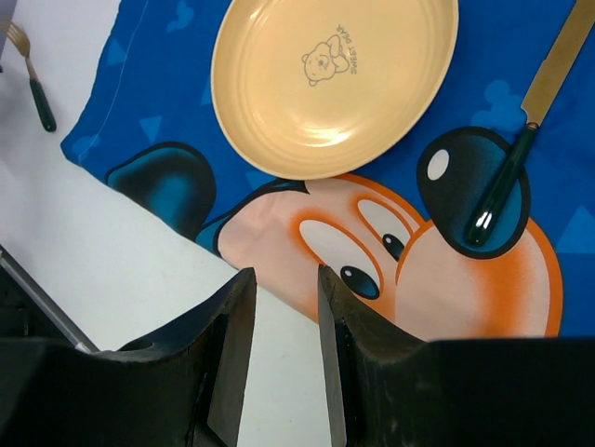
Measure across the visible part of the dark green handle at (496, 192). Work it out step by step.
True size ≈ 8.5 cm
Opposite edges: (470, 245), (531, 123)
Size in the image = √((531 - 470)² + (245 - 123)²) = 136 px
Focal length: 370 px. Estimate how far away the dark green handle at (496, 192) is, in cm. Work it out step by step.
Depth = focal length · true size / size in the image = 370 · 8.5 / 136 = 23.1 cm
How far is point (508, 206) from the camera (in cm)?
23.6
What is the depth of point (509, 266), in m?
0.234
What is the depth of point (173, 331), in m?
0.083
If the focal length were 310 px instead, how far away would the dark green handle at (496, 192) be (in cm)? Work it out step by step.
Depth = focal length · true size / size in the image = 310 · 8.5 / 136 = 19.4 cm
